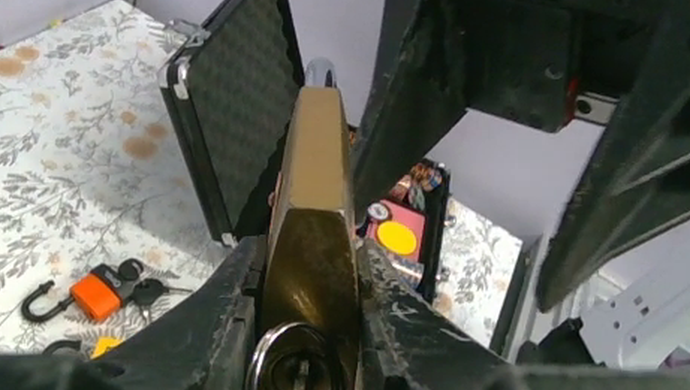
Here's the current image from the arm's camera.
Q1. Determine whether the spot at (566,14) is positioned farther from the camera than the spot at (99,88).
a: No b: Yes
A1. a

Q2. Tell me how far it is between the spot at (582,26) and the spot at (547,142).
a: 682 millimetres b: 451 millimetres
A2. a

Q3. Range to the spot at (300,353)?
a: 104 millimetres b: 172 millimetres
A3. a

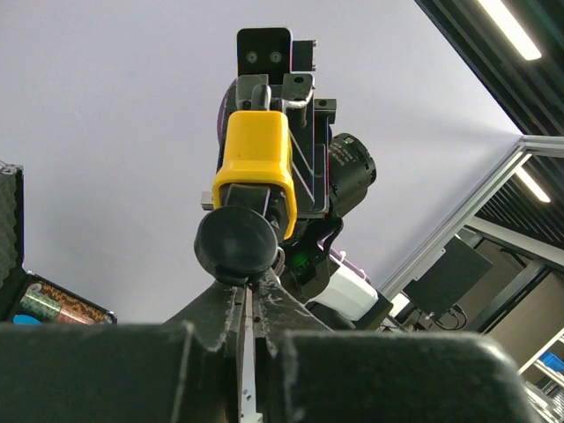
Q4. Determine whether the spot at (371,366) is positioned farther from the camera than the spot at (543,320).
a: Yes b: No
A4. b

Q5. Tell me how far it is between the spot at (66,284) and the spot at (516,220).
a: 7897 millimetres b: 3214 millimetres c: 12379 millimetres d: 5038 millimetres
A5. d

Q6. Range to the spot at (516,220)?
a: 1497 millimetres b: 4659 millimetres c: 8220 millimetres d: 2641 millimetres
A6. b

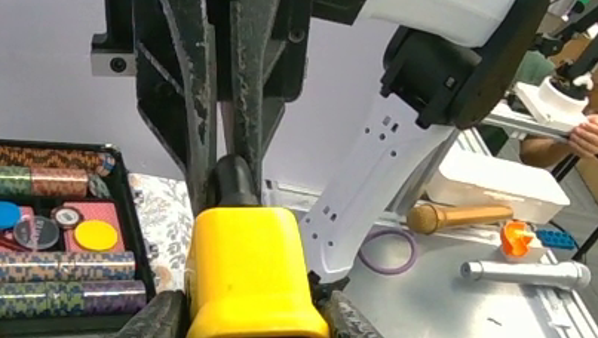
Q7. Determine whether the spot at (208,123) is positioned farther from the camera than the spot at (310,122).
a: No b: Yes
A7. a

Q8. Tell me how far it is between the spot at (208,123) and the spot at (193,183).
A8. 16 millimetres

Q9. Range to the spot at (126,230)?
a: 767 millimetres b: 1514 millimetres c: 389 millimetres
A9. a

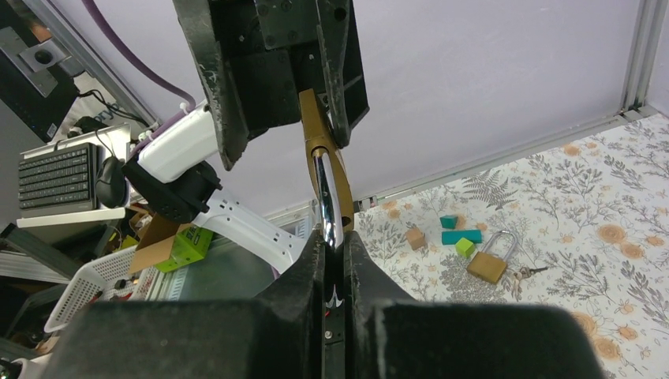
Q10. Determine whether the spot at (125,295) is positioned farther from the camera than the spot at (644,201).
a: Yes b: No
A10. a

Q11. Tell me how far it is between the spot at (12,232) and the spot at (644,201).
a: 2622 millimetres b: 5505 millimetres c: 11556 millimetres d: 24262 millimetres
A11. a

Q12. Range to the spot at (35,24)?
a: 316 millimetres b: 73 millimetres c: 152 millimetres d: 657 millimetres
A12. d

